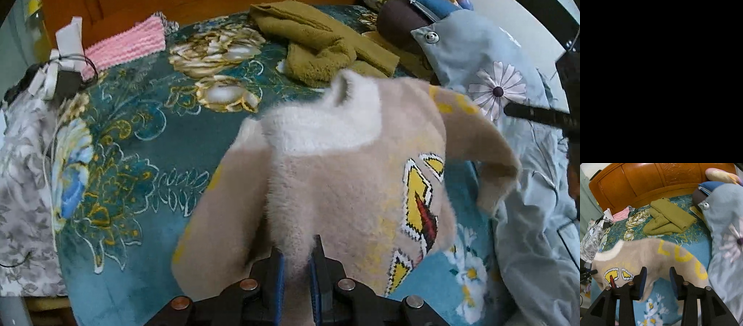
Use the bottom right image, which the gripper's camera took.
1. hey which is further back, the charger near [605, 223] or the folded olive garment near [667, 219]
charger
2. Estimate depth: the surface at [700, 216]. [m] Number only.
0.388
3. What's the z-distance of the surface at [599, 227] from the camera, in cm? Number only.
58.3
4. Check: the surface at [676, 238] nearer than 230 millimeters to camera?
No
